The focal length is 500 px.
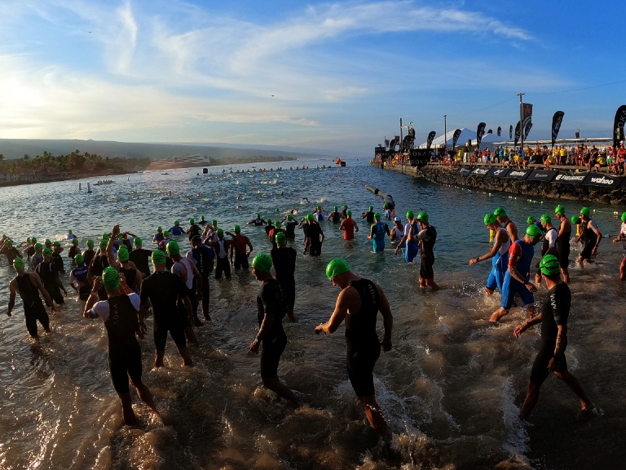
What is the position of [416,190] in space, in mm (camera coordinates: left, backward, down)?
(-9158, -42673, -3905)

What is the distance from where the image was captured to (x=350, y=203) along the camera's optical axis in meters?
37.0

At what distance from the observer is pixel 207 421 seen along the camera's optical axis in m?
5.82

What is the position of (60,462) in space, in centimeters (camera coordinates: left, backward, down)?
(253, -548, 231)

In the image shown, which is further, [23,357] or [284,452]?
[23,357]

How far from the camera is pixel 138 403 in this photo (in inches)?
255

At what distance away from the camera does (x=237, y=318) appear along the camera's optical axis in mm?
9863

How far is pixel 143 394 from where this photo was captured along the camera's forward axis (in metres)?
5.91

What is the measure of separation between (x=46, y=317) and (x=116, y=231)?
405cm

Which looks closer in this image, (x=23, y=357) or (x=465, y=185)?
(x=23, y=357)

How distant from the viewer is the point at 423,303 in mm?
9788

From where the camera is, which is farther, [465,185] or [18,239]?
[465,185]

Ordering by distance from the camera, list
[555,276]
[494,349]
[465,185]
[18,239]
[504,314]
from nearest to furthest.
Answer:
[555,276], [494,349], [504,314], [18,239], [465,185]

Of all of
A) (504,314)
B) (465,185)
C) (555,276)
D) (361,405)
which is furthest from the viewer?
(465,185)

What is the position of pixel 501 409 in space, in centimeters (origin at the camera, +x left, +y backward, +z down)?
(-207, -524, 190)

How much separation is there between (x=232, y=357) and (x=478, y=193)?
31107 millimetres

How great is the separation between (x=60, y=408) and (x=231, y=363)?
2.13 m

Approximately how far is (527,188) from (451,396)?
28.8 m

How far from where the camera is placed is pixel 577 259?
11.9 metres

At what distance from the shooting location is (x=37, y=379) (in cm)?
788

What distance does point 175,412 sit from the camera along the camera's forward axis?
6.10 meters

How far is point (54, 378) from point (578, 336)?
776 cm

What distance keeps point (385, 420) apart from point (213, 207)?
34456mm
